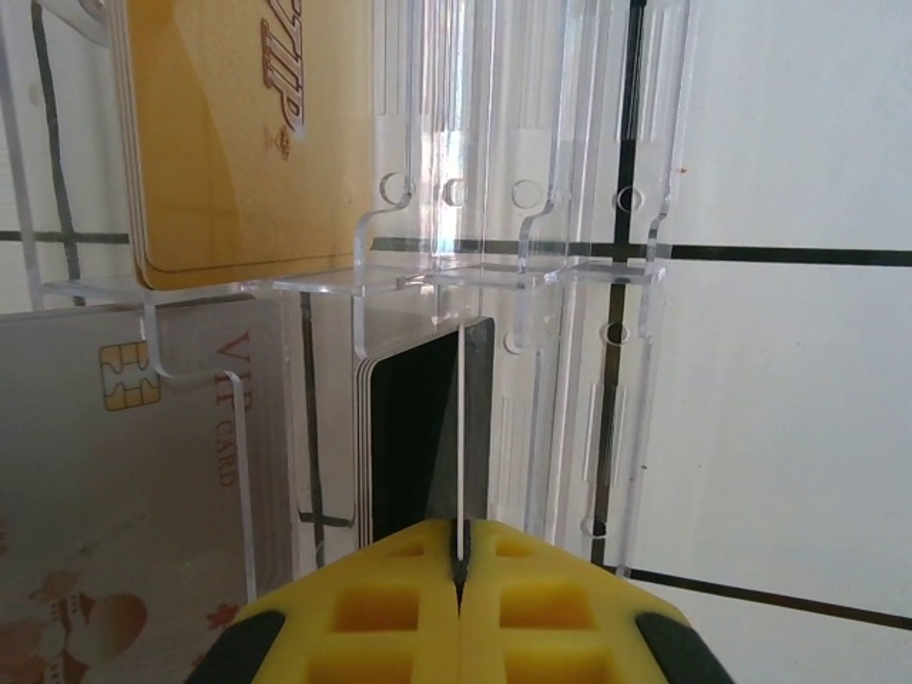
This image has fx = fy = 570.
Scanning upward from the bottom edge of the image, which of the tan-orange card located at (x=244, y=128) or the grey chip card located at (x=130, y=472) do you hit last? The tan-orange card
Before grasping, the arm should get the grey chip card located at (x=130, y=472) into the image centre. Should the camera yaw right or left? Left
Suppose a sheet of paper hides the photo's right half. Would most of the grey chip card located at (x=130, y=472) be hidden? No
